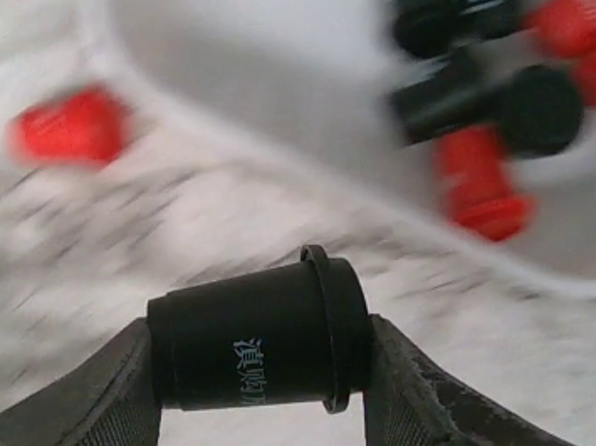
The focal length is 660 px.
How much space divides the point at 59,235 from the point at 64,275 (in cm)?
1.9

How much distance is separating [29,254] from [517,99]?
22.6 cm

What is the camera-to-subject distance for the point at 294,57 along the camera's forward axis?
0.311m

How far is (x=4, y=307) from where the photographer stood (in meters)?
0.304

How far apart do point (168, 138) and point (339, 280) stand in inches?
7.43

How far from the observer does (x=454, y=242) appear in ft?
0.753

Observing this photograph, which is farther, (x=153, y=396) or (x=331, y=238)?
(x=331, y=238)

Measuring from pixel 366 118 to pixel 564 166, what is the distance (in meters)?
0.089

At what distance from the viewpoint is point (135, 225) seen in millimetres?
306

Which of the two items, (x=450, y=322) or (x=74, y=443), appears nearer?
(x=74, y=443)

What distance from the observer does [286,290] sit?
14.4 centimetres

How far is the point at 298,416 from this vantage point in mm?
287

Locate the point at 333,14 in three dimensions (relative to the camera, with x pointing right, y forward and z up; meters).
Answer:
(0.016, 0.312, 0.097)

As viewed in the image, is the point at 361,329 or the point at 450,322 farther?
the point at 450,322

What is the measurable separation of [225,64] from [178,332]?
20.0cm

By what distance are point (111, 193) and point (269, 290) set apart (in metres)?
0.187

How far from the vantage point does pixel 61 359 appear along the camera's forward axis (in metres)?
0.298

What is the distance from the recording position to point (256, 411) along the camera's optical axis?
28.9 cm

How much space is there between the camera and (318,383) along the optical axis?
138mm

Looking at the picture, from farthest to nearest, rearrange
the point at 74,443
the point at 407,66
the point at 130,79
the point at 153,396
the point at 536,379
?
the point at 407,66 → the point at 536,379 → the point at 130,79 → the point at 153,396 → the point at 74,443

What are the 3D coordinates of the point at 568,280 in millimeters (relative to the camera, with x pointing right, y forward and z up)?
(91, 224, -20)

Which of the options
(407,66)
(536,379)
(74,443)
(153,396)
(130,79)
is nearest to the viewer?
(74,443)

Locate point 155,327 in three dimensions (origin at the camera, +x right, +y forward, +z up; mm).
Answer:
(-29, 132, -21)
